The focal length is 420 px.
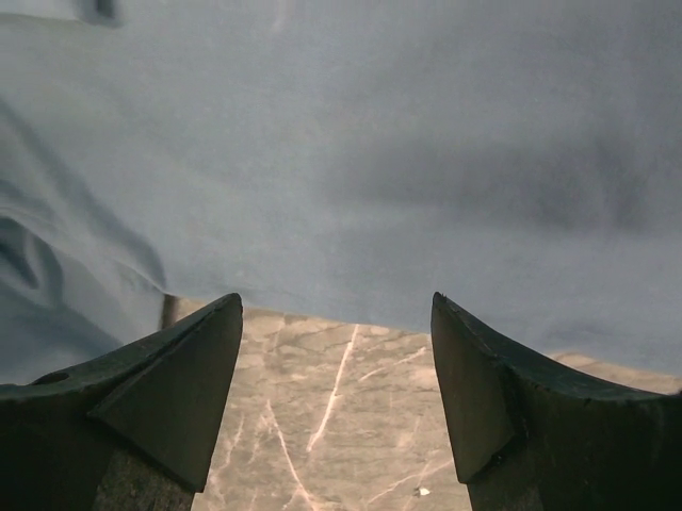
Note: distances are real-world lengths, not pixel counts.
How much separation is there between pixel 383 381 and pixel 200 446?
148mm

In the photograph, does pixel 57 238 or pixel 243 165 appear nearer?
pixel 243 165

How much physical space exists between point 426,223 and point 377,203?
0.025 metres

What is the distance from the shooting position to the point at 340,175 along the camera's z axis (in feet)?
0.633

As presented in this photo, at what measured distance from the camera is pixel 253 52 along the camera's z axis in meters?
0.175

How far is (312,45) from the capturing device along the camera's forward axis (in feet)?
0.560

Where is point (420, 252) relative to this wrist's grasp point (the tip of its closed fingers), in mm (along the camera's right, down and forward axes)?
(40, -19, 54)

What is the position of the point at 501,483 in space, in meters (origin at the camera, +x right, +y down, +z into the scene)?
(0.029, 0.044, 0.079)

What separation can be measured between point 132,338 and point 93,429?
0.721ft

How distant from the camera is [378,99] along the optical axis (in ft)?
0.575

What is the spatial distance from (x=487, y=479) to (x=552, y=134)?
138 mm

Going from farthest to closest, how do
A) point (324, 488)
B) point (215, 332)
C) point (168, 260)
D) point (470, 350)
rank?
1. point (324, 488)
2. point (168, 260)
3. point (215, 332)
4. point (470, 350)

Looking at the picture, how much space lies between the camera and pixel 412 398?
246 mm

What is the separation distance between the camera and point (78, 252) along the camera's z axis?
0.786ft

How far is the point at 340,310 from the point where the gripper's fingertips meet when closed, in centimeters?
7.8

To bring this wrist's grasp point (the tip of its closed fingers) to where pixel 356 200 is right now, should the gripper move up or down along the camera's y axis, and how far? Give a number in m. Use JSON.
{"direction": "up", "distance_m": 0.043}

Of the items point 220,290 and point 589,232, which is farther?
point 220,290

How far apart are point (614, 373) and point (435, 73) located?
0.574 ft

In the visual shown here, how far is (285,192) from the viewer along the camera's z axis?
20.1 cm

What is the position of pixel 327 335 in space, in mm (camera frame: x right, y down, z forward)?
(-12, 47, 237)

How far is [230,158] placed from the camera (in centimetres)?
19.8

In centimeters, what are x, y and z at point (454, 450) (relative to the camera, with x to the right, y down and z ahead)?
(2.9, 5.4, 11.4)

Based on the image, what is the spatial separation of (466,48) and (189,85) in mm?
120

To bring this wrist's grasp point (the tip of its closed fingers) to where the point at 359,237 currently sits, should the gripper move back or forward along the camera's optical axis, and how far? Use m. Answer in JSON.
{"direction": "forward", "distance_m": 0.056}

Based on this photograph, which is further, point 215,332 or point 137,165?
point 137,165

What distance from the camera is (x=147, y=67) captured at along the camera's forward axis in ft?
0.609

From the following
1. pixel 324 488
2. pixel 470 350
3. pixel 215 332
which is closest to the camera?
pixel 470 350
